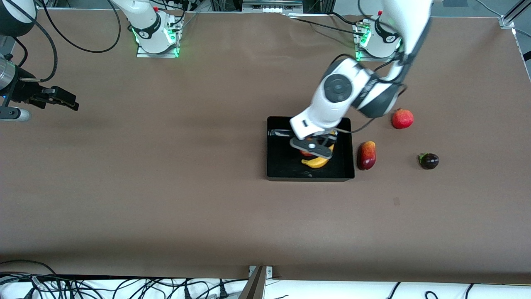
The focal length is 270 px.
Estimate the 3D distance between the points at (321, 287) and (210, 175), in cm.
58.1
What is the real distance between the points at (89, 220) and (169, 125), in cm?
46.9
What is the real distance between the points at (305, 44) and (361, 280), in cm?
101.0
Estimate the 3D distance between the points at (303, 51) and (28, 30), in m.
1.004
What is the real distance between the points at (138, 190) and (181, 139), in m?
0.259
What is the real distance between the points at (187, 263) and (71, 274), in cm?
41.1
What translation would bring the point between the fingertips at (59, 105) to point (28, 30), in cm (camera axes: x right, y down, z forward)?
11.6, -10.5, -23.0
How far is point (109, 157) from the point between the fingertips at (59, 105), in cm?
40.2
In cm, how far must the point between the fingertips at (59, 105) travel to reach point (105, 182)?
41.7
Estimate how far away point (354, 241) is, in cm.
99.6
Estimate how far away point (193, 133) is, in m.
1.138
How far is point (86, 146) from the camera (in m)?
1.116
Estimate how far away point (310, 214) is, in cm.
103.1
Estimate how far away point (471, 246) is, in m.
0.994
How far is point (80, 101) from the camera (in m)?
1.187
